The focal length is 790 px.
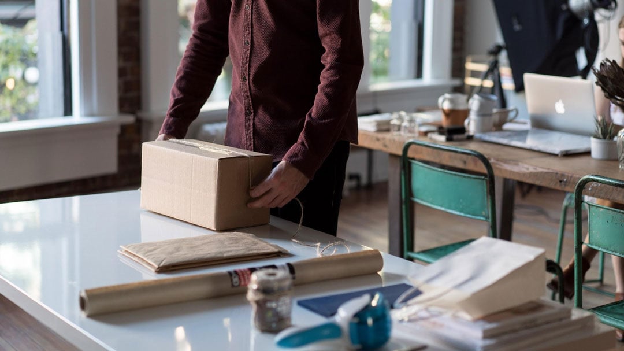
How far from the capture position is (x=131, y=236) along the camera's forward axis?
169cm

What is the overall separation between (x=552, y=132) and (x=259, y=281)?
227cm

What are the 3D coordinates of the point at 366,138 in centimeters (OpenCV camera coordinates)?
(22, -15, 320)

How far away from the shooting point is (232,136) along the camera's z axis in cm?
213

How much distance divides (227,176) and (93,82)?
8.64 feet

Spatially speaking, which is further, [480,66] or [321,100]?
[480,66]

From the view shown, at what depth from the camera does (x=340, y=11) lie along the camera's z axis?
181 cm

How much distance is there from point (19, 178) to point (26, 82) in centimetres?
50

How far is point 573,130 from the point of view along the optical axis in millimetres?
3121

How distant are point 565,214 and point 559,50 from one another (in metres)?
1.70

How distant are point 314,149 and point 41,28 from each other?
8.83 ft

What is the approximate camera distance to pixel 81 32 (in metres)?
4.01

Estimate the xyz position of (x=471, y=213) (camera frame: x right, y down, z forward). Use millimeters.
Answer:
(516, 123, 2562)

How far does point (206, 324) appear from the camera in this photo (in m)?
1.23

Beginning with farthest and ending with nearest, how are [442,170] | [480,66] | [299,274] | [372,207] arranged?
[480,66] → [372,207] → [442,170] → [299,274]

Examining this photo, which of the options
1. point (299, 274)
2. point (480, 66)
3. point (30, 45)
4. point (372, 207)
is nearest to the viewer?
point (299, 274)

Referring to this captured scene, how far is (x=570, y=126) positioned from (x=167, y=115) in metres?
1.70

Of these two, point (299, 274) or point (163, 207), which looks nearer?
point (299, 274)

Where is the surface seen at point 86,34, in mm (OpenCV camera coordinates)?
(-1147, -717, 4031)

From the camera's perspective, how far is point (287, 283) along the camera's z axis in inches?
46.3

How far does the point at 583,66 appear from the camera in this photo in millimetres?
5398

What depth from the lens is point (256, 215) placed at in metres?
1.79

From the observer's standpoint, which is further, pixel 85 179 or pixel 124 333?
pixel 85 179
